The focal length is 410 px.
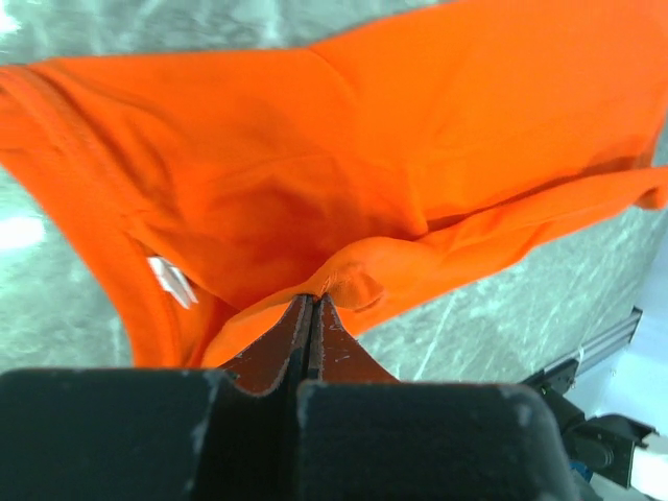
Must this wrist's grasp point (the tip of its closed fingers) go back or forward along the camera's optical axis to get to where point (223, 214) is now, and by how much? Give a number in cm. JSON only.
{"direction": "forward", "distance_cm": 8.7}

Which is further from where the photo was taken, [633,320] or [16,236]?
[633,320]

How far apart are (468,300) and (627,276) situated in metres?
0.37

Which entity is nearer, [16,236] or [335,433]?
[335,433]

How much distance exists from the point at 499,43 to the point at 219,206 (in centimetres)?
22.7

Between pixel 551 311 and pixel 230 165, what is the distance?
480 mm

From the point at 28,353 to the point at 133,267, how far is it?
0.243 ft

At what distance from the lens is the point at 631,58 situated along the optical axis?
0.37 m

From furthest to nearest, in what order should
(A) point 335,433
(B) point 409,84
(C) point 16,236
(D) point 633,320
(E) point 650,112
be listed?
1. (D) point 633,320
2. (E) point 650,112
3. (B) point 409,84
4. (C) point 16,236
5. (A) point 335,433

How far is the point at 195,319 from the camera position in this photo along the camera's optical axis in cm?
25.7

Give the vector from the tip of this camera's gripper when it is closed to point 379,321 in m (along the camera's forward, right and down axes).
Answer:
(0.208, 0.047, 0.042)

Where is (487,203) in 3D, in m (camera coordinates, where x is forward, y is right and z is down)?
(0.354, 0.135, -0.044)

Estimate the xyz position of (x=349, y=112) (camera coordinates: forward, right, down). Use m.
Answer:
(0.248, 0.010, -0.086)

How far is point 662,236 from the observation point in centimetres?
62.5

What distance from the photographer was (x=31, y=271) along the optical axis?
206 mm

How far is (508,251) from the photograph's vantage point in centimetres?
38.8

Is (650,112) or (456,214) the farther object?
(650,112)

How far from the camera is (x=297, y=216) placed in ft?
0.86

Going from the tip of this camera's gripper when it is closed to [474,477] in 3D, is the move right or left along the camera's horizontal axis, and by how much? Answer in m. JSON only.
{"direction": "right", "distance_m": 0.016}

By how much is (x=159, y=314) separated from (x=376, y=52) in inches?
8.05

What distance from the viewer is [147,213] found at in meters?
0.20

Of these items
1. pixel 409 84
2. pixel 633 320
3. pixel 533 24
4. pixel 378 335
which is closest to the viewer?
pixel 409 84

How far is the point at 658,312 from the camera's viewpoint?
69.9cm

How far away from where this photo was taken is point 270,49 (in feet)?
0.72

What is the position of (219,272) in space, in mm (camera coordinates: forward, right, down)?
(245, -68, 12)

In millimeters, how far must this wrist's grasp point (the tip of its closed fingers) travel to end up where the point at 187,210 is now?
110

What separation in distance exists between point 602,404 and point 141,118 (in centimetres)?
98.9
